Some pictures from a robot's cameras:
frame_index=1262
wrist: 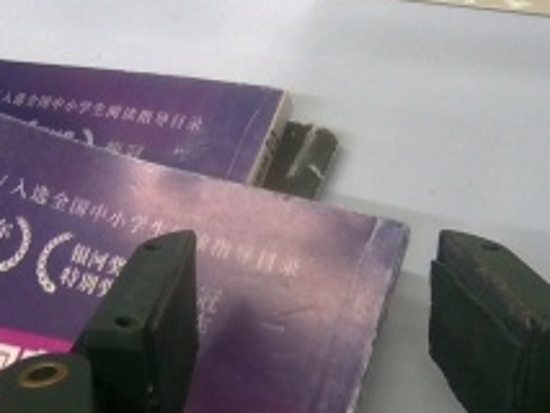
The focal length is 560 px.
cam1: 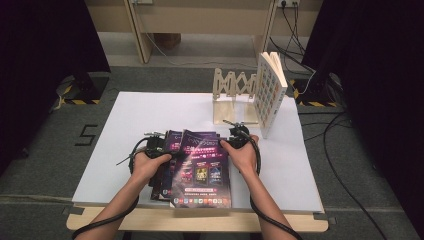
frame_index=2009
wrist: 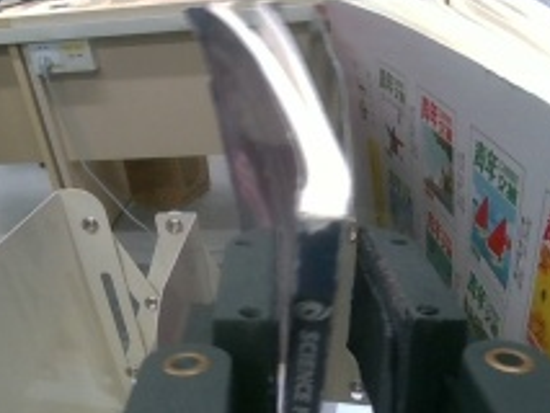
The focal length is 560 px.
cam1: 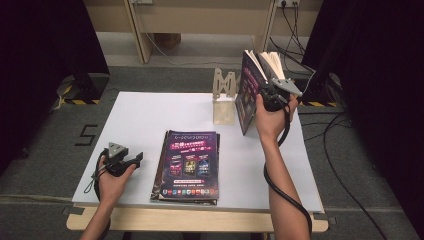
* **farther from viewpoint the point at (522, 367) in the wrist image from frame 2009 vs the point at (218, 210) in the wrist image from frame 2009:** The point at (218, 210) in the wrist image from frame 2009.
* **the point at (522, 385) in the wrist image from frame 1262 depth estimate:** 7.0cm.
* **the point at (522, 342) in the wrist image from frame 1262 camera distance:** 6.9cm.
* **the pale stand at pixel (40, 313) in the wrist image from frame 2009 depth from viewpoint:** 28.0cm.
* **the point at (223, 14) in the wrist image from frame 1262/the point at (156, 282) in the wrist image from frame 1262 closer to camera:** The point at (156, 282) in the wrist image from frame 1262.
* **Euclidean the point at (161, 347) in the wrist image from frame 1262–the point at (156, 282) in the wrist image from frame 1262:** 1.0cm.
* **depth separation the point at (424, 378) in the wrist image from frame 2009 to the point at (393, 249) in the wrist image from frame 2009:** 2.0cm.
